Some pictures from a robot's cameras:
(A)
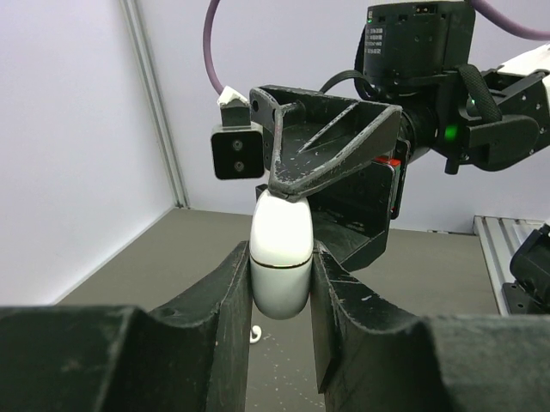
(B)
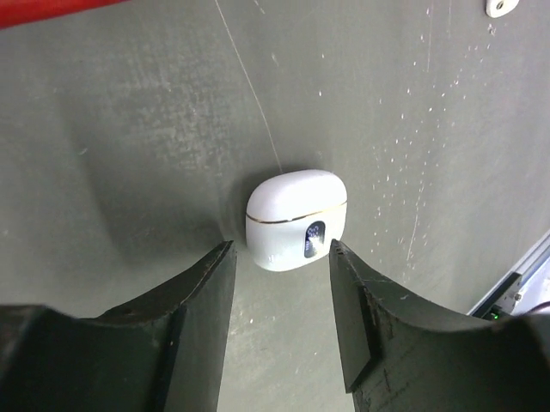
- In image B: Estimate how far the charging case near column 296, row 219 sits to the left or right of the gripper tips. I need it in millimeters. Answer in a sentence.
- The TCP must translate sideways to align with the charging case near column 296, row 219, by 6 mm right.
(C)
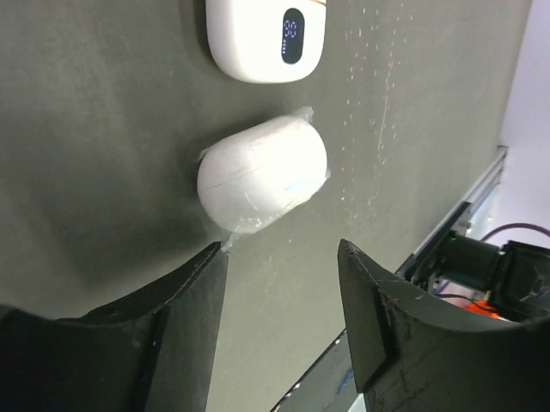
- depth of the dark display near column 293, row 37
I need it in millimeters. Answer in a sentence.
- In camera coordinates, the dark display near column 293, row 37 has a depth of 123 mm.
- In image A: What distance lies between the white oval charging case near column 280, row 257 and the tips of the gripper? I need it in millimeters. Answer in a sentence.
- From the end effector fingertips to the white oval charging case near column 280, row 257 it is 37 mm.
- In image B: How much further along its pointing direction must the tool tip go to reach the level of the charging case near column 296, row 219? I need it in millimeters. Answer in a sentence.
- The remaining forward travel before the fingers are even with the charging case near column 296, row 219 is 6 mm.
